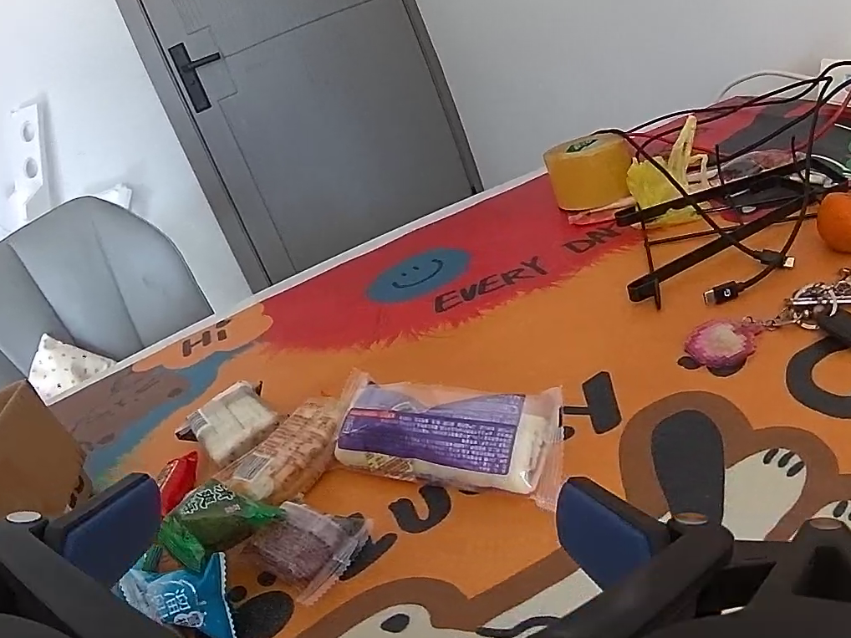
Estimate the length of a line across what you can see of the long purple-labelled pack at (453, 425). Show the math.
Real size ≈ 4.8 cm
Edge pixels: (445, 485), (459, 388)
Size in pixels = √((459 - 445)² + (485 - 388)²) = 98 px
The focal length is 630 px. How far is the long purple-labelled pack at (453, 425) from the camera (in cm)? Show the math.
Distance = focal length · real size / size in pixels = 630 · 4.8 / 98 = 30.9 cm
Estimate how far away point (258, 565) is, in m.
0.30
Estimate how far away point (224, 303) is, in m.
2.10
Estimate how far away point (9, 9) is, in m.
1.58
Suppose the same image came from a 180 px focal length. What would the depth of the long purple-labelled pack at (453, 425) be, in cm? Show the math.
Distance = focal length · real size / size in pixels = 180 · 4.8 / 98 = 8.8 cm
